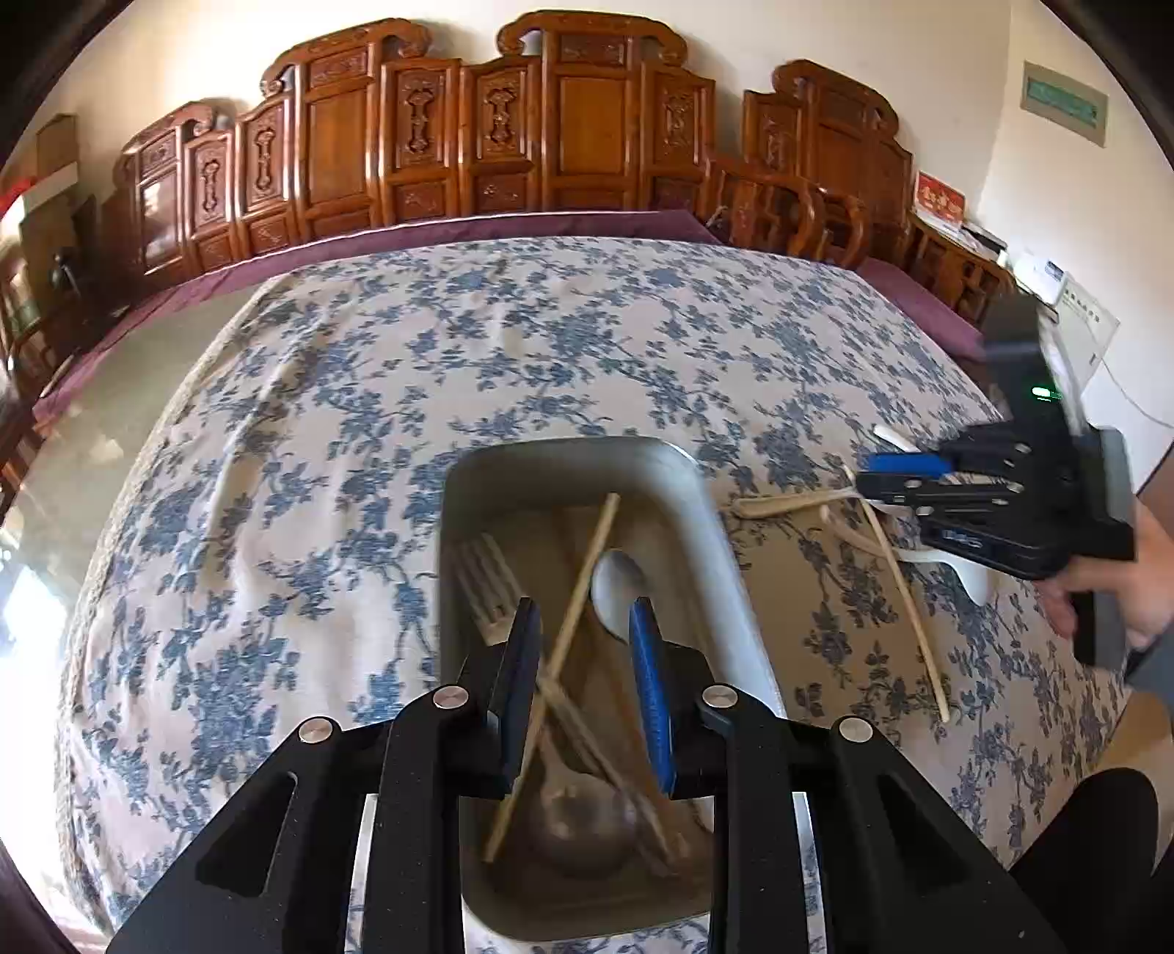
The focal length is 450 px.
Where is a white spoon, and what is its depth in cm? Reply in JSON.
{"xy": [613, 580], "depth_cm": 21.0}
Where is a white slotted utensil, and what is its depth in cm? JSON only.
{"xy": [485, 580], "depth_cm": 20.5}
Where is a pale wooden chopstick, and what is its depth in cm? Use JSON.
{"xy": [574, 610], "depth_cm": 20.4}
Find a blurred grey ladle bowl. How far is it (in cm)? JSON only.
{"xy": [580, 823], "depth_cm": 15.4}
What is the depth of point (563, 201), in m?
1.04
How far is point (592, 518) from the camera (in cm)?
25.4
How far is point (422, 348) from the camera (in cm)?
36.3
